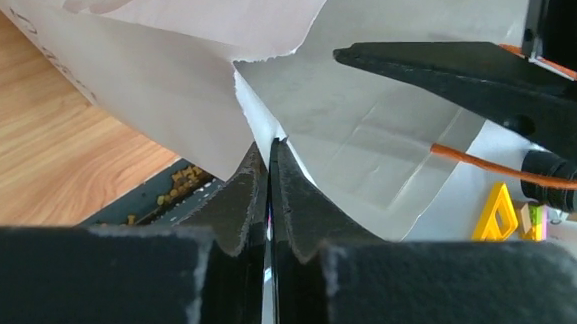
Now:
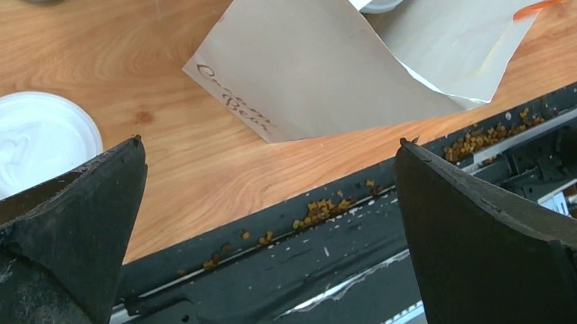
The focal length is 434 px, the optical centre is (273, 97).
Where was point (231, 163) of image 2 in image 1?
[69, 156]
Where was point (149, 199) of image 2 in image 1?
out of view
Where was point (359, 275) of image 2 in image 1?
hidden
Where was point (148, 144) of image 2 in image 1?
out of view
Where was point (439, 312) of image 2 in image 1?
on the gripper
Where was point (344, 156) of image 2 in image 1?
hidden
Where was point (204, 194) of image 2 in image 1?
[39, 200]
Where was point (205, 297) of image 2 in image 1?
hidden
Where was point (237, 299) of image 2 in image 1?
hidden
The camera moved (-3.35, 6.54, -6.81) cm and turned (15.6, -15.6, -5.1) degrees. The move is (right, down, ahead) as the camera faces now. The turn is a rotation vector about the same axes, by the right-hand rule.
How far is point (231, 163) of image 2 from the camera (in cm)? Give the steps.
Same point in image 1: (69, 156)
Lens distortion: small
With the camera's turn undone = (69, 156) rotated by (-15.6, 15.6, 5.1) degrees = (182, 260)
Parallax in y = 260 - 163 = 97 px
Pixels from centre = 260 - 97 = 163 px
Depth = (focal length * move down - pixels from centre * move ahead) / parallax = (434 * 6.54 - 163 * (-6.81)) / 97 = (2838.36 - (-1110.03)) / 97 = 3948.39 / 97 = 40.7 cm
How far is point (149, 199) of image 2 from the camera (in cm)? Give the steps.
Same point in image 1: out of view, so can't triangulate
Depth by eye: about 37.8 cm
